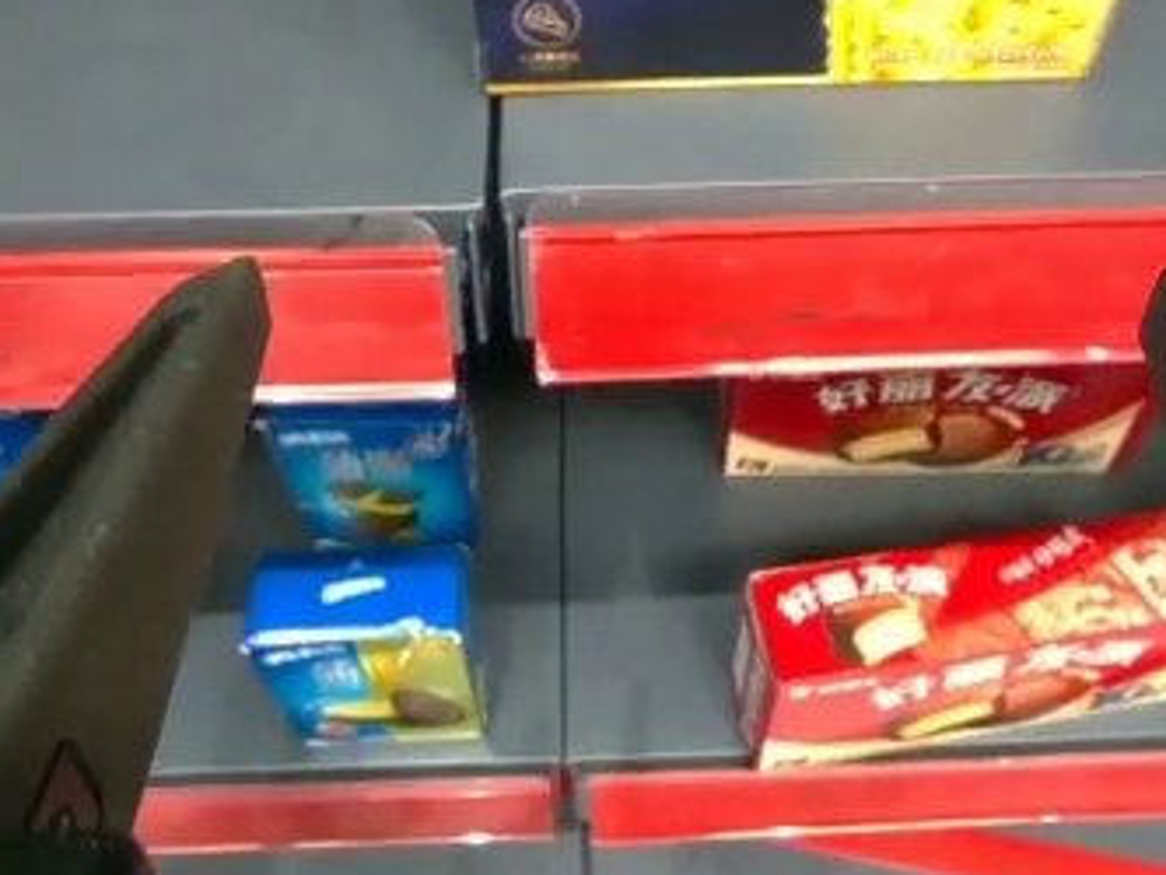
What distance is the red snack box at pixel (1062, 621) from the camera at, in centimeters? 48.2
What's the range from the camera to the dark blue cracker box at pixel (351, 645), in centimeters? 46.9
Determine the physical width of the dark blue cracker box at pixel (351, 645). In centimeters, please. 9.1
